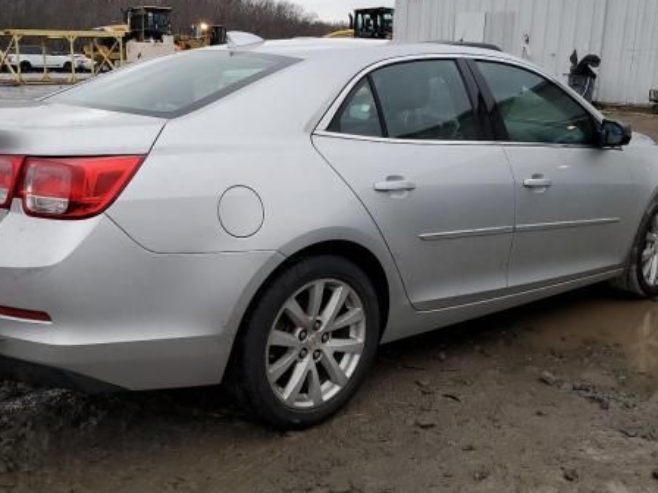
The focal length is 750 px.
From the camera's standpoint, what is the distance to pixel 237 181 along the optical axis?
2.59 m

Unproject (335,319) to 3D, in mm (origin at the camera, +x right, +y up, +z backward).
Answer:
(26, -288, -2970)

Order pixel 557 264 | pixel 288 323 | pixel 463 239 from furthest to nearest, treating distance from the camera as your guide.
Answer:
pixel 557 264 > pixel 463 239 > pixel 288 323

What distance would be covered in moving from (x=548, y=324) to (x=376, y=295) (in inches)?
62.5

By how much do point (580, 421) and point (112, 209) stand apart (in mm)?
2105

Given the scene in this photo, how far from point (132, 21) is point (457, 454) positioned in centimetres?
3612

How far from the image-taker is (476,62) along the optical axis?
368 cm

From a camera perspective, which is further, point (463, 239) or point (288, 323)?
point (463, 239)

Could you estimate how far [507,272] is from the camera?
12.1 feet

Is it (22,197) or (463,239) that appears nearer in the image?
(22,197)

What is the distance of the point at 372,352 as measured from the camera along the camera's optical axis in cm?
315

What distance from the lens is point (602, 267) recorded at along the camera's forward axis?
4328mm

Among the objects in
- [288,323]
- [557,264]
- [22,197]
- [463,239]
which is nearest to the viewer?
[22,197]

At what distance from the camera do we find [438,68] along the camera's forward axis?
3521mm

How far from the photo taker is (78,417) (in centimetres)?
303

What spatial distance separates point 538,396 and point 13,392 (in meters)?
2.32

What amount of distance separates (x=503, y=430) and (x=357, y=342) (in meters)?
0.69

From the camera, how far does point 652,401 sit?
3.41m

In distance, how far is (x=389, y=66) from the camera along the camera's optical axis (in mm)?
3306

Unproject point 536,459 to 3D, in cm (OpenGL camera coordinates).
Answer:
(78, -80, -284)

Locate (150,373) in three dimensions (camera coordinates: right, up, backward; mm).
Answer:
(-606, -431, -2527)

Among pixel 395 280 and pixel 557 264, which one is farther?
pixel 557 264

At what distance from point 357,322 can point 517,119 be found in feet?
4.76
